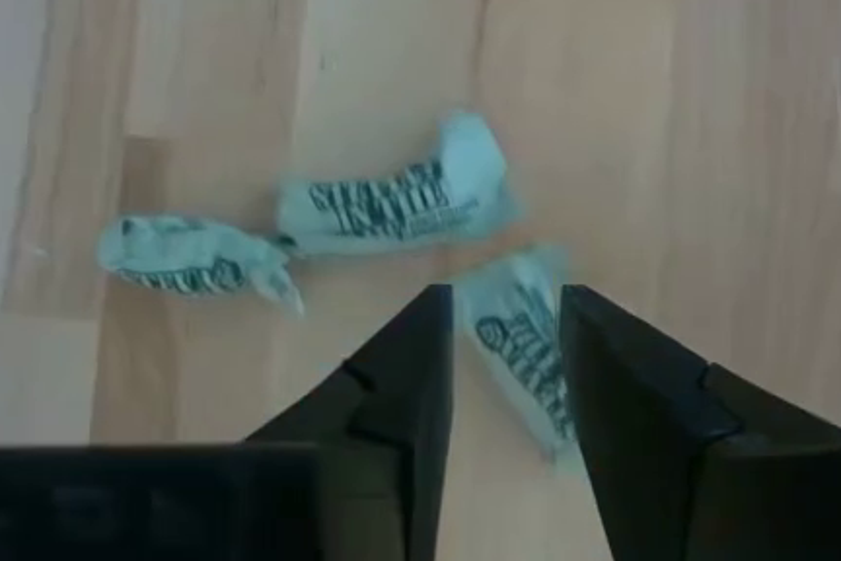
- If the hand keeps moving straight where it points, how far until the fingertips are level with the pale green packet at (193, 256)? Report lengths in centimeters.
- 3.7 cm.
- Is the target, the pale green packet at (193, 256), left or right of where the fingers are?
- Left.
